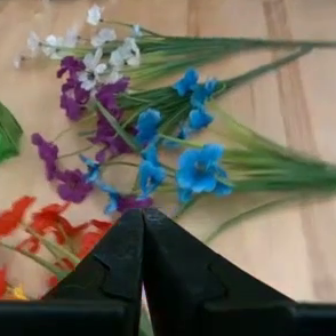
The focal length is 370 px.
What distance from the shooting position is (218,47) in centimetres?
45.9

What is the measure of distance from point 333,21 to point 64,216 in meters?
0.392

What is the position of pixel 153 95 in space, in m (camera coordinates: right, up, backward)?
(-0.016, 0.075, -0.387)

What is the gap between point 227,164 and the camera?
359 millimetres

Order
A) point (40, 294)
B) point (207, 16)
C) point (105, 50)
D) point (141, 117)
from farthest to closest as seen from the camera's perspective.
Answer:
point (207, 16) → point (105, 50) → point (141, 117) → point (40, 294)

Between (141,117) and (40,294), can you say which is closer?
(40,294)

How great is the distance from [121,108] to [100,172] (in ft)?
0.221

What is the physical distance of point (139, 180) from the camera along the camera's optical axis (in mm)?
326

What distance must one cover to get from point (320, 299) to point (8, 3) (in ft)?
1.891

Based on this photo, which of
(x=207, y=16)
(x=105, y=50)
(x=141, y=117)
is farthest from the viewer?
(x=207, y=16)

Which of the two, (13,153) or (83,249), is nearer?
(83,249)

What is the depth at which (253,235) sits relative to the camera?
0.319 meters

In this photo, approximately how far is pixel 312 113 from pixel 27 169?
0.290 m

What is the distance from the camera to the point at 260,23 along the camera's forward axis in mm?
484

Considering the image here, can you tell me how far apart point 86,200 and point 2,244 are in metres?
0.085

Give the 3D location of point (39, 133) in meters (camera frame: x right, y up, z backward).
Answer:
(-0.141, 0.038, -0.390)

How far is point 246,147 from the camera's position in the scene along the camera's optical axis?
36.9 centimetres

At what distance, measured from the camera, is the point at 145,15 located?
0.510 metres

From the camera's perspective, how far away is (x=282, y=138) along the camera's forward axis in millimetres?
377

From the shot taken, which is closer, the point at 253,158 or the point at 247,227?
the point at 247,227

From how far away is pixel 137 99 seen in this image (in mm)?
381

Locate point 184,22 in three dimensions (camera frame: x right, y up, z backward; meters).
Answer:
(0.020, 0.192, -0.495)

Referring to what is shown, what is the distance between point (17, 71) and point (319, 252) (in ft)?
1.278
